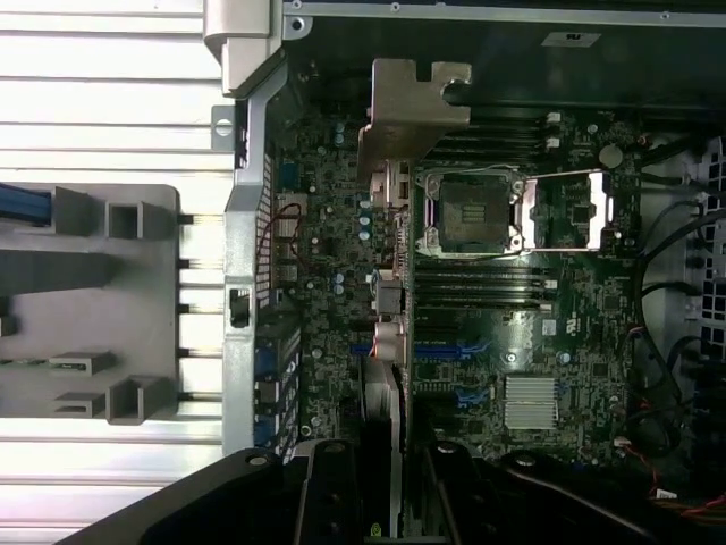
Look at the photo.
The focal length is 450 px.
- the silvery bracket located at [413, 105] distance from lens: 112 mm
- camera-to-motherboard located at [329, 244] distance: 369 mm
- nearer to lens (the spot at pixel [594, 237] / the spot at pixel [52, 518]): the spot at pixel [594, 237]
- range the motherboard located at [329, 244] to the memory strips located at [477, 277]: 126 mm
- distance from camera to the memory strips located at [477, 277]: 375 mm
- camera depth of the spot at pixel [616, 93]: 343 mm
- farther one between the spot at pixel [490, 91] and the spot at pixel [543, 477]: the spot at pixel [490, 91]
